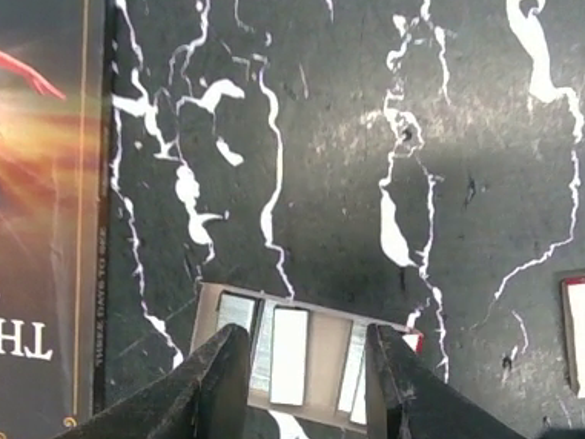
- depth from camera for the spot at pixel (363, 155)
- 23.0 cm
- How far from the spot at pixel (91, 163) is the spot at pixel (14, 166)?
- 2.8 cm
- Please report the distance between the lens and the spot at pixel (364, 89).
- 22.9 cm
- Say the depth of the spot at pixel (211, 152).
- 24.0 cm
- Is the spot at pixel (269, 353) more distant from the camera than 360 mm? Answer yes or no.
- no
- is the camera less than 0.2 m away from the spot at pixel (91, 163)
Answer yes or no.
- no
